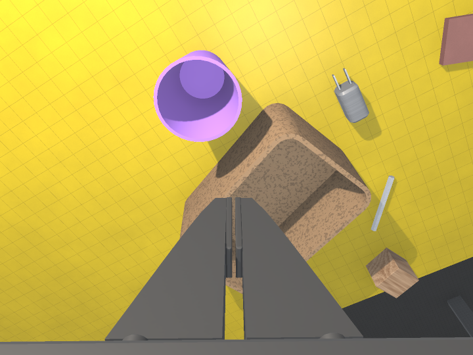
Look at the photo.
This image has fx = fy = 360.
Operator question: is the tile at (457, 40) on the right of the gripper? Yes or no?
yes
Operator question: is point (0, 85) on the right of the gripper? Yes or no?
no
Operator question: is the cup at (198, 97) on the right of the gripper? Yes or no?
no
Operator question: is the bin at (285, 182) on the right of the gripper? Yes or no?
yes
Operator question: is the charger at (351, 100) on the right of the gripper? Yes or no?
yes
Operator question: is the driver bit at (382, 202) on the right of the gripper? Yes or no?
yes
